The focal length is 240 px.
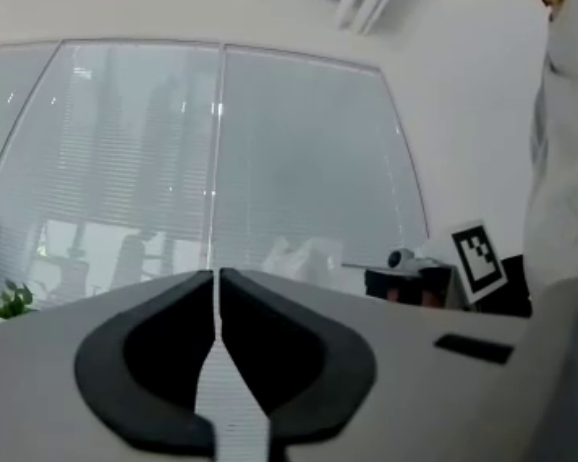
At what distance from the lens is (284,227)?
3.532 feet

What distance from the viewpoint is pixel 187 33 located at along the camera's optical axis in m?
1.061

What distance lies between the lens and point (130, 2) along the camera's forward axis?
3.122 feet

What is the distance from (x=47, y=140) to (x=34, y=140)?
84mm

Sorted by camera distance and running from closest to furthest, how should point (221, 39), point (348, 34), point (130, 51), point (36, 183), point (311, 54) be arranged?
point (36, 183) < point (130, 51) < point (221, 39) < point (311, 54) < point (348, 34)

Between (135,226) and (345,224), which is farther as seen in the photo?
(345,224)

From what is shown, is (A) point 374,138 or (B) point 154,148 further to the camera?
(A) point 374,138

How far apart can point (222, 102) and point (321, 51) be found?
0.821 meters

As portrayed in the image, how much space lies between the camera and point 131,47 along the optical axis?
0.941m

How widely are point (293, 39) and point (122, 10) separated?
1249 millimetres

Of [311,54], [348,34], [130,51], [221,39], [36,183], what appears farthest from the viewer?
[348,34]

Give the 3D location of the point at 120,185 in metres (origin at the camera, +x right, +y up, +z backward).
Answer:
(-0.705, 0.160, -0.861)

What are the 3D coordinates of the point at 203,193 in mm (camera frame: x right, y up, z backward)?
(-357, 148, -981)

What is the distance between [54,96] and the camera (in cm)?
75.5

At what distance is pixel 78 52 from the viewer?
81.8 centimetres

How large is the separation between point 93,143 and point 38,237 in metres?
0.503

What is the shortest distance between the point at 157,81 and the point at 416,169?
5.034 feet

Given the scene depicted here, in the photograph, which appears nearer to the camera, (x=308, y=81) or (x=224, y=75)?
(x=224, y=75)

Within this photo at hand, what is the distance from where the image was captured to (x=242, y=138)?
1078 mm

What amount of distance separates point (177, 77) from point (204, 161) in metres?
0.540

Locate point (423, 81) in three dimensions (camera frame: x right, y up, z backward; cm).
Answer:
(92.8, 87.5, -136.7)

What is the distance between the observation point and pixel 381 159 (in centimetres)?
132.3

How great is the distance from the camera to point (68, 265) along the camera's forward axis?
2.465ft
